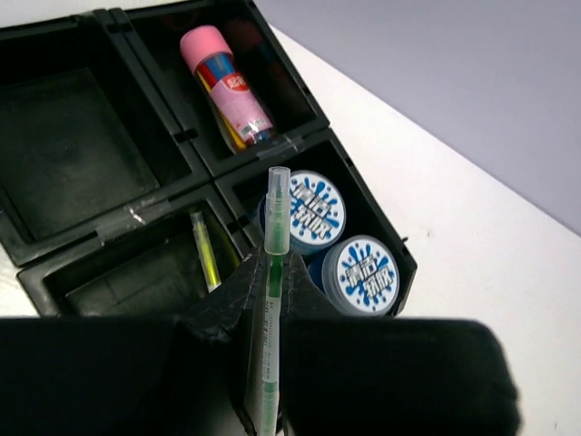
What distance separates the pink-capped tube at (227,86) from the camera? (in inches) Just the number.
12.2
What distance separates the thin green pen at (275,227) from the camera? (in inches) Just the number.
5.1
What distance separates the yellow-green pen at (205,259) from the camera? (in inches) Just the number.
10.0
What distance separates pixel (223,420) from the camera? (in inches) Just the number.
2.5
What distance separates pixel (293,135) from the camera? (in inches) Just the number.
11.1
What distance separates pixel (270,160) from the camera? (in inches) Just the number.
10.5
